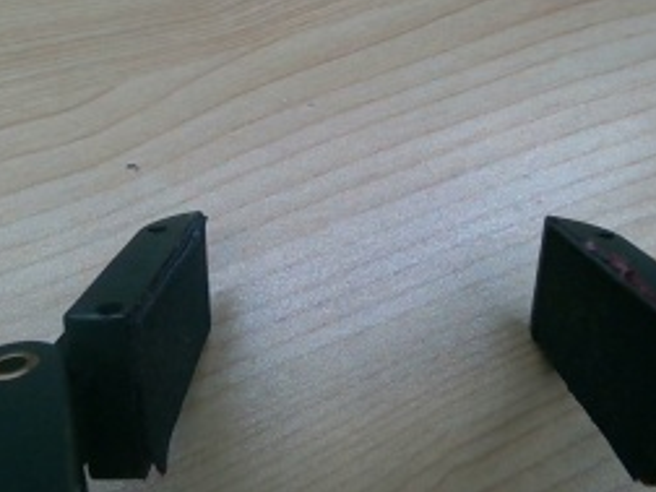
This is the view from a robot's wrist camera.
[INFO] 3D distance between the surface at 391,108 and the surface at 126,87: 2.6 inches
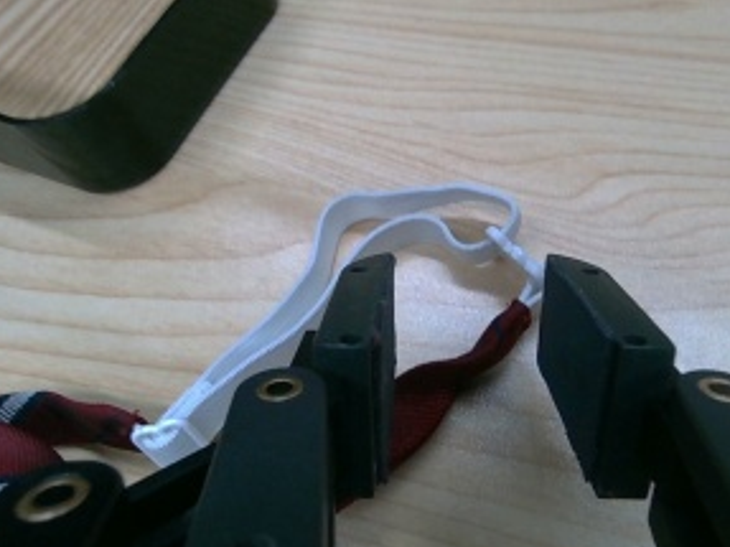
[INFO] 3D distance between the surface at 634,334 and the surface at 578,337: 0.5 inches
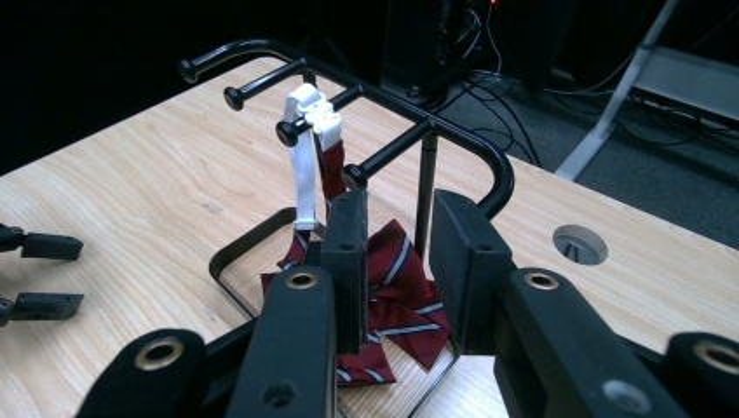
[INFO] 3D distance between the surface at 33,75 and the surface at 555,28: 59.3 inches
